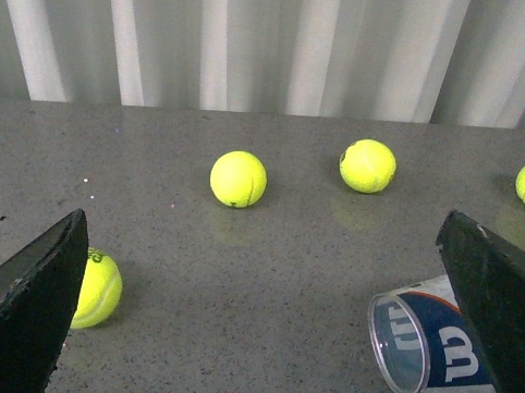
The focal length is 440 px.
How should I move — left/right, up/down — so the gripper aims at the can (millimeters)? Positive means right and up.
(129, -203)
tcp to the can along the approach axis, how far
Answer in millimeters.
104
